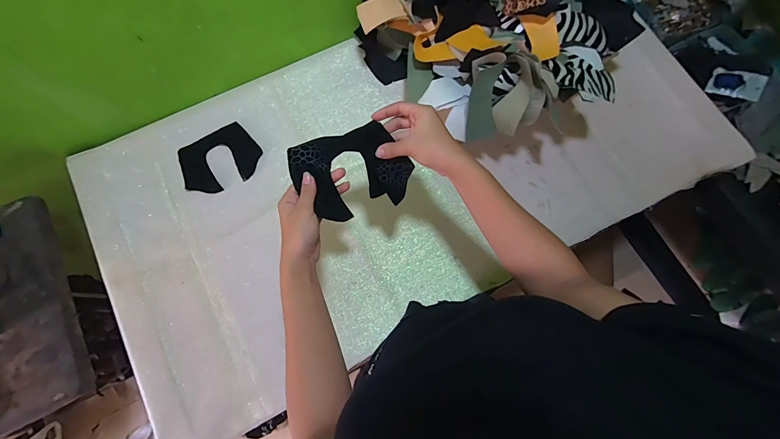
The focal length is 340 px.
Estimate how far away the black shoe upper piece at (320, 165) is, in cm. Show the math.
Edges: (296, 191), (407, 157)
Actual span ~ 15.1 cm
Apparent span = sqrt((407 - 296)**2 + (191 - 157)**2) = 116 px
Depth = focal length * actual span / apparent span = 340 * 15.1 / 116 = 44.3 cm
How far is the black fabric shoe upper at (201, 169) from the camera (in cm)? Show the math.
Edges: (184, 184), (262, 150)
Actual span ~ 16.6 cm
Apparent span = sqrt((262 - 184)**2 + (184 - 150)**2) = 85 px
Depth = focal length * actual span / apparent span = 340 * 16.6 / 85 = 66.4 cm
